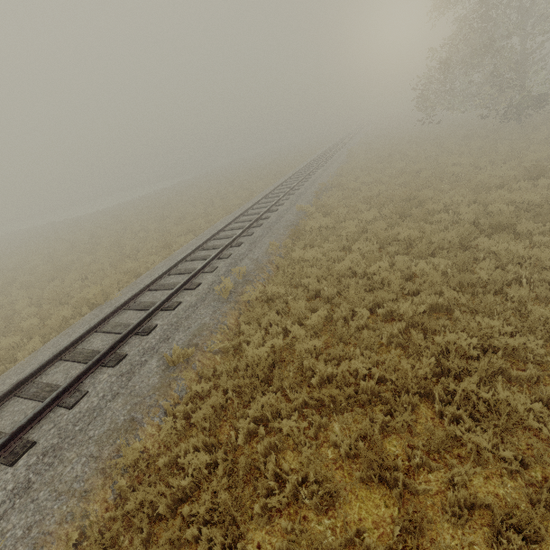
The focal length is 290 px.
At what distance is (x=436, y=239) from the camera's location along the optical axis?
8.43 meters

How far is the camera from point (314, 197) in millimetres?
16578

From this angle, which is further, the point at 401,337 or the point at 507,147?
the point at 507,147

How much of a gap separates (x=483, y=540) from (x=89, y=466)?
542 centimetres

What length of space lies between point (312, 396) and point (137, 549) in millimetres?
3152

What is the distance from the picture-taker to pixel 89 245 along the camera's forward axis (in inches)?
813

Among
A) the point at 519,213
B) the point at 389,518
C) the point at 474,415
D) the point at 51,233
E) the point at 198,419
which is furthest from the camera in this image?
the point at 51,233

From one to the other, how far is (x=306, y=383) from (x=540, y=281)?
560 centimetres

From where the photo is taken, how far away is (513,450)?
3.65 m

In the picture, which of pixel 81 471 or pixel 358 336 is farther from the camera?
pixel 358 336

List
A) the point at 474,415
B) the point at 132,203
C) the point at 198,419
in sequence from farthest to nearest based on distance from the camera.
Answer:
the point at 132,203 → the point at 198,419 → the point at 474,415

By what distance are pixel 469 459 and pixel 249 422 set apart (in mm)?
3187

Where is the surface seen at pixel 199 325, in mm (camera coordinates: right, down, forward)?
(-1937, 1306, 7376)

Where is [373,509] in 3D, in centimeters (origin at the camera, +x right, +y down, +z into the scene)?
(125, 298, 363)

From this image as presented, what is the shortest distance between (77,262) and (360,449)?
61.4ft

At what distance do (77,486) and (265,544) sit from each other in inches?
116

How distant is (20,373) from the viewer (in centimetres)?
739

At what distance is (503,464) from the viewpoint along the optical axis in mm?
3490

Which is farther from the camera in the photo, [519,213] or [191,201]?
[191,201]

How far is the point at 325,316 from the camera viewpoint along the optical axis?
24.0 ft

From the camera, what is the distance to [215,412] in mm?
5016
